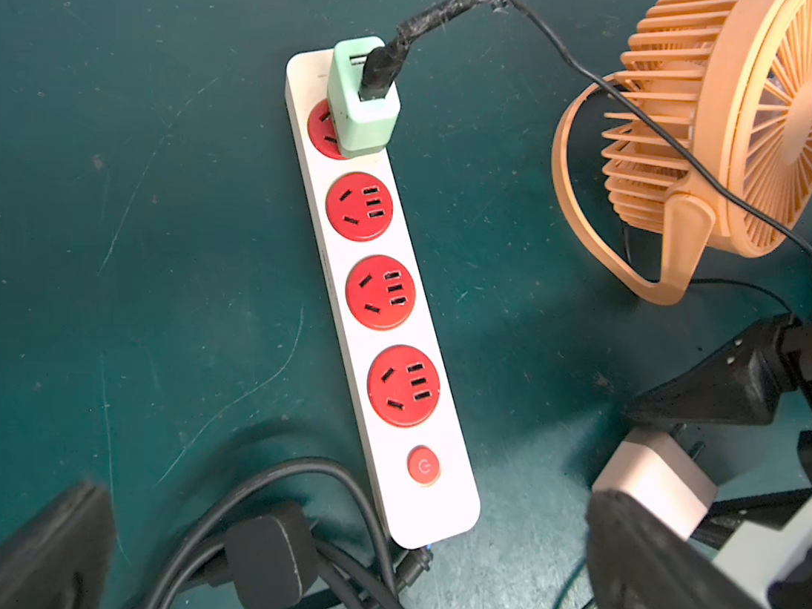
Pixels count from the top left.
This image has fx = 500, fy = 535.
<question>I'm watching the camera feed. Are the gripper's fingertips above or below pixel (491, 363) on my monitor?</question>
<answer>below</answer>
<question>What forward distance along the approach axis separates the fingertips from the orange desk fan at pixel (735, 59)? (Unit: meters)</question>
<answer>roughly 0.156 m</answer>
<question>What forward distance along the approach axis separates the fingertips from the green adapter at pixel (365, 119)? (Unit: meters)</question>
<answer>roughly 0.166 m</answer>
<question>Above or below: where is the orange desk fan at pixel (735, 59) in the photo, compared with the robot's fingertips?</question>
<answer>above</answer>
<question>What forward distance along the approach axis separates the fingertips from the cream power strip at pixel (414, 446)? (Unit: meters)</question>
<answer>roughly 0.106 m</answer>
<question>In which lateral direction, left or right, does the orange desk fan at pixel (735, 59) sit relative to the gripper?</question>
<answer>right</answer>
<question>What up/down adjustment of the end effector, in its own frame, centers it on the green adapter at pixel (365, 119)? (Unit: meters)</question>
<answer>0.028 m up</answer>
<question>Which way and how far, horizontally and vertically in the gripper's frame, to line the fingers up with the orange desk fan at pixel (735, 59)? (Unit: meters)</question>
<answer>0.163 m right; 0.055 m up</answer>
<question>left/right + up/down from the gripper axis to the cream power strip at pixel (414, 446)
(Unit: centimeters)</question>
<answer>3.0 cm right; 10.2 cm down</answer>
